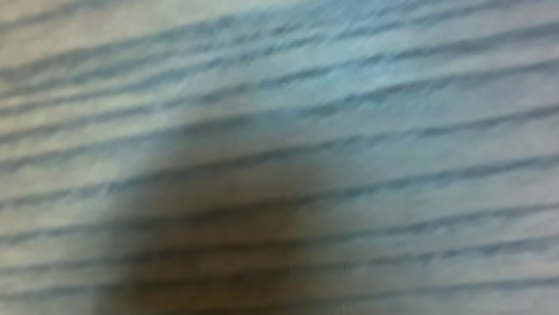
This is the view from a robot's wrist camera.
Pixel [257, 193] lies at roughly 0.124 meters from the camera.
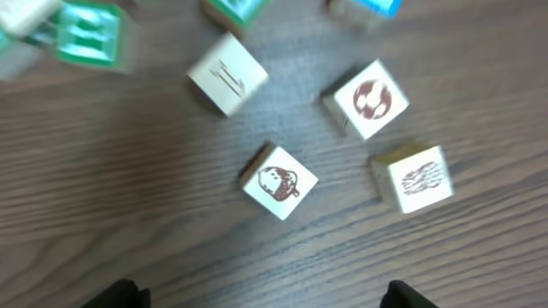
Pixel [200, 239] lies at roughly 0.227 meters from the camera.
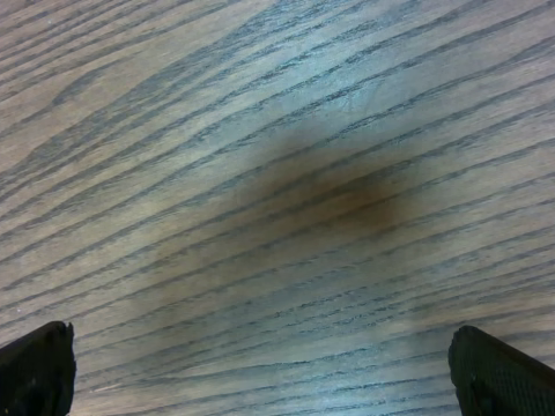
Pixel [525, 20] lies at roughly 0.117 meters from the camera.
